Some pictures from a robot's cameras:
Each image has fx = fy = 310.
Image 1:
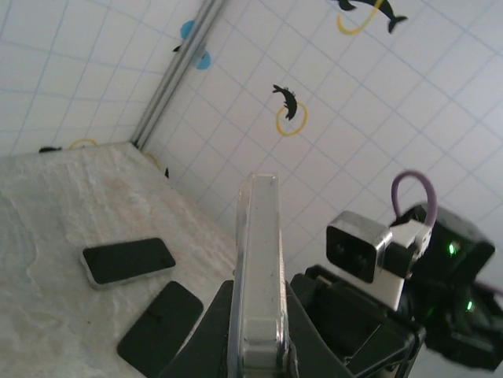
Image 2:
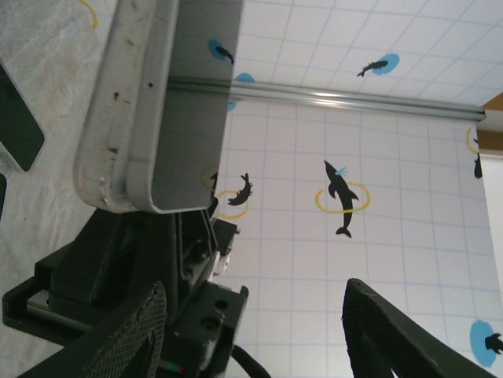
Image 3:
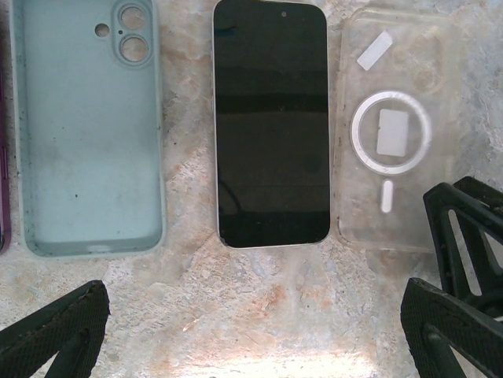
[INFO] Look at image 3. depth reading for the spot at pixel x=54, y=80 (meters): 0.17
